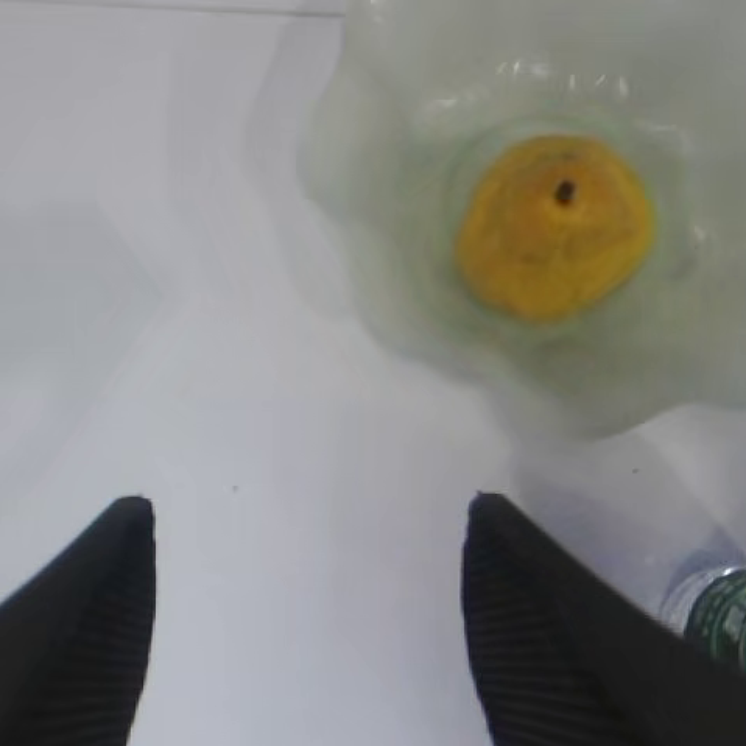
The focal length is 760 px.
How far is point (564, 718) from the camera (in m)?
0.081
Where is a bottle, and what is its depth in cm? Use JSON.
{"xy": [740, 615], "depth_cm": 24.9}
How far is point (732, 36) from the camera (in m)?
0.312
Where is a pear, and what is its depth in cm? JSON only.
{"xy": [553, 226], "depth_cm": 25.6}
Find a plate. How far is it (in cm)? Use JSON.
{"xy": [419, 334], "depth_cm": 32.9}
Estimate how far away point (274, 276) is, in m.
0.335
